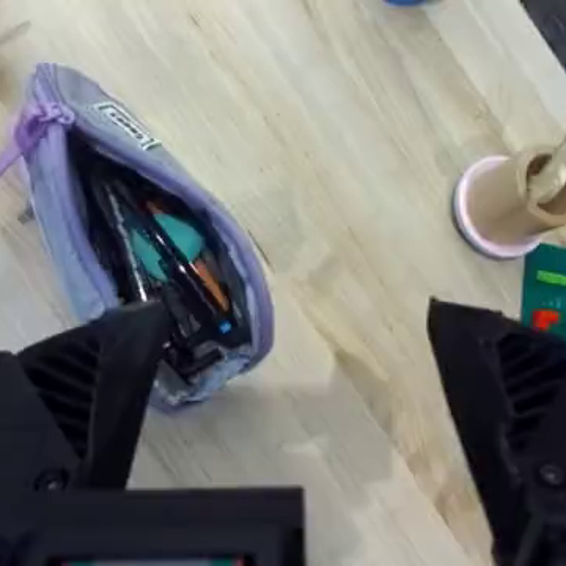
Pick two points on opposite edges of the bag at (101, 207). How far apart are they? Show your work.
Physical size ≈ 18.4 cm
Edges: (20, 116), (246, 370)
Size in pixels = √((246 - 20)² + (370 - 116)²) = 340 px
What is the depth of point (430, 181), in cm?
44.7
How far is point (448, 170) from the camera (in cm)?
45.2
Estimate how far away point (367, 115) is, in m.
0.443
